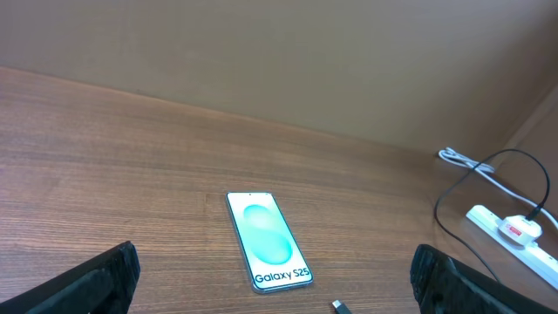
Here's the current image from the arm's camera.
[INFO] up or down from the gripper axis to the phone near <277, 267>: down
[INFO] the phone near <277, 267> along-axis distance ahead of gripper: 15 centimetres
